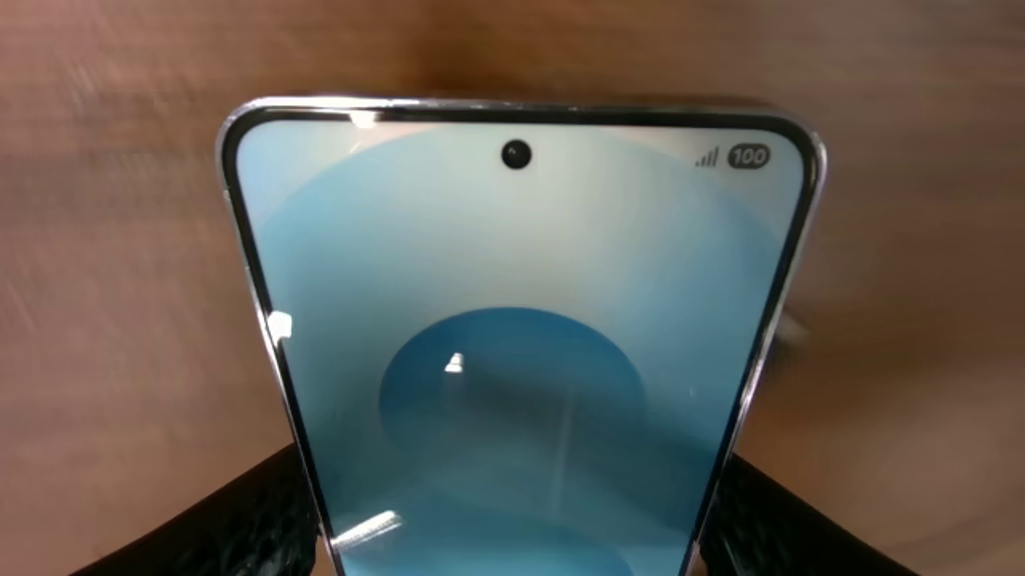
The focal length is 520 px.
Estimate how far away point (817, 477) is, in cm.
19.7
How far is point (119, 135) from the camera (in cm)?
9.5
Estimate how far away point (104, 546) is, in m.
0.167
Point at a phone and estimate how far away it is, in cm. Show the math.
Position in the image: (521, 256)
Endpoints: (265, 336), (769, 336)
Size in pixels = 769 - 265 = 504 px
Actual size ≈ 7.4 cm
Distance = focal length · actual size / size in pixels = 520 · 7.4 / 504 = 7.6 cm
